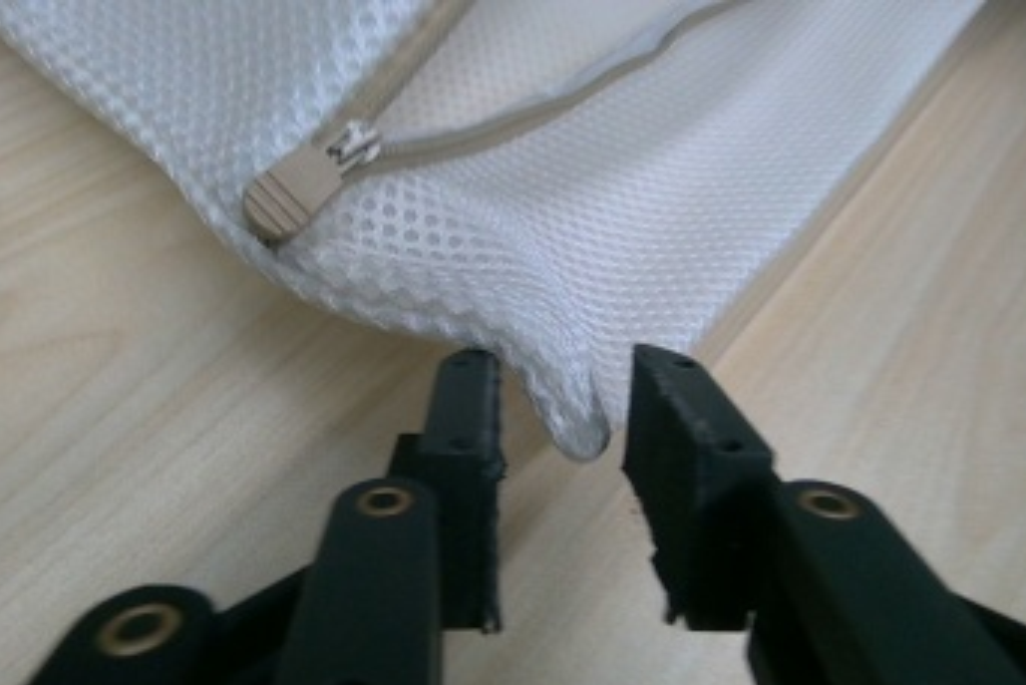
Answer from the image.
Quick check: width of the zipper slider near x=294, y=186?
0.5 in.
